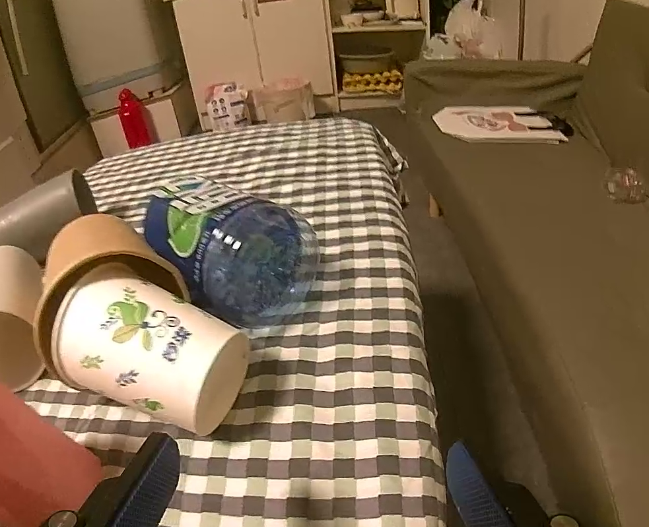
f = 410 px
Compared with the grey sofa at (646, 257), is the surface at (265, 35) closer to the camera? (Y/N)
N
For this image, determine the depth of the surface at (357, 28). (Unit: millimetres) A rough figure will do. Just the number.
1762
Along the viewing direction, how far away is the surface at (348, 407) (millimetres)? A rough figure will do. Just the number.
186
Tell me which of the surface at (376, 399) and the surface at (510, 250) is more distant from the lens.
surface at (510, 250)
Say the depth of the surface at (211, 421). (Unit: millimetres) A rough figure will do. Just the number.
170
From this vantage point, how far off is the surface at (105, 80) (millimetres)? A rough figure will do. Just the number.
1649
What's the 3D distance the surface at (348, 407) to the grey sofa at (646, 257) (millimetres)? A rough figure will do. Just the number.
662
